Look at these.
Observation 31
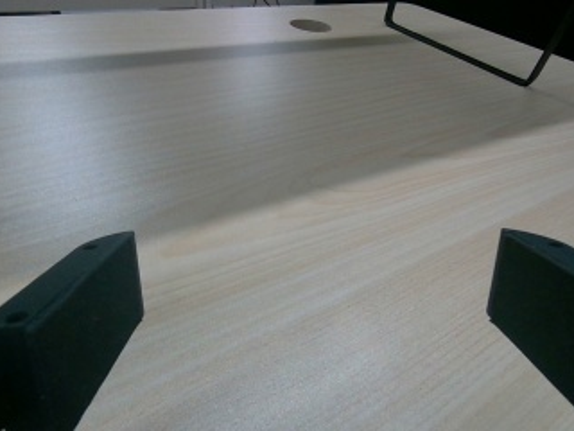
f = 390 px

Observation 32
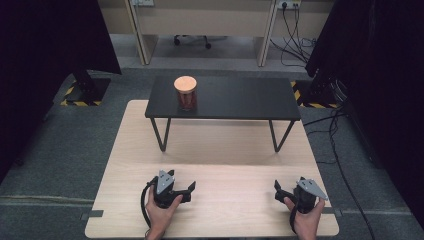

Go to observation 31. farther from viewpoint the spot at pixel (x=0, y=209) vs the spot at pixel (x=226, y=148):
The spot at pixel (x=226, y=148).
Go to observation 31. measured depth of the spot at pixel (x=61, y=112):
30.8 cm.
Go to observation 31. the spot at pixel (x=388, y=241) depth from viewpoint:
23.7 cm.
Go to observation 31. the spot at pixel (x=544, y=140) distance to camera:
37.4 cm.
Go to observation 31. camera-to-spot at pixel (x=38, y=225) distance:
21.3 cm.
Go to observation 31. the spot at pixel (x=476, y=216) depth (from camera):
26.6 cm.
